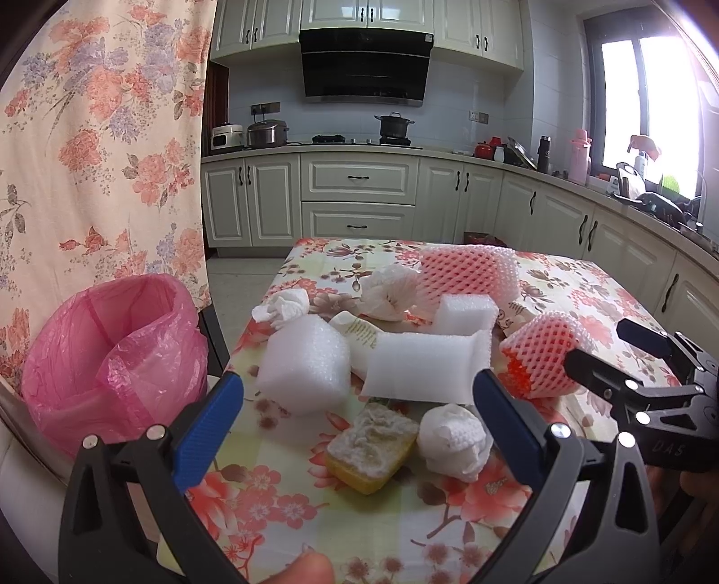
What distance is the surface at (533, 214) from the camera at (inches)? Reply in plain English.
Looks like 49.0 inches.
What distance is the surface at (374, 330) from the camera at (inches)? Reply in plain English.
Looks like 10.3 inches.
What distance is the surface at (521, 222) from the camera at (inches)? Reply in plain English.
Looks like 54.2 inches.
What distance is the surface at (173, 325) from the camera at (inches)? Reply in plain English.
Looks like 7.7 inches.
What distance is the surface at (341, 335) from the camera at (inches)? Reply in plain English.
Looks like 9.7 inches.
What distance is the surface at (246, 157) from the camera at (inches)? Reply in plain English.
Looks like 61.1 inches.
